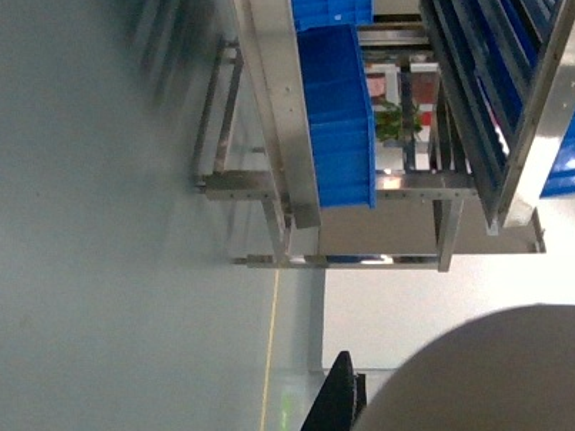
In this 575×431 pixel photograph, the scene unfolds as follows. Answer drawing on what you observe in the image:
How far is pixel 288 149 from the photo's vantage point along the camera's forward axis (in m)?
1.282

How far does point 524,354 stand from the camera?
0.289ft

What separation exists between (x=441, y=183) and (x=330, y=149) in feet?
1.479

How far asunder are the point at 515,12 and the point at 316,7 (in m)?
0.657

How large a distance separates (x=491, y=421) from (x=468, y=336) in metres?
0.017

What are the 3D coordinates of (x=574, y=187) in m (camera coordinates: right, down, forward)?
(0.704, -0.070, 1.358)

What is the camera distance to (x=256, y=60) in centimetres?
108.0

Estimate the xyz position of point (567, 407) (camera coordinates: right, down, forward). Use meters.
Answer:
(0.041, 0.028, 0.080)

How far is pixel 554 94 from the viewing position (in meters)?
1.088

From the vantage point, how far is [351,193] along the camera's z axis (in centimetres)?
144.2

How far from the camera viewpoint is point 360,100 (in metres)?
1.240

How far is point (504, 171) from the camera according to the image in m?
1.345

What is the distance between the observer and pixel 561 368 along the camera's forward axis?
0.084m

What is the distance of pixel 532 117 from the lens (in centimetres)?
115.4

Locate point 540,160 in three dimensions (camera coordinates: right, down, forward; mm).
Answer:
(568, -125, 1253)
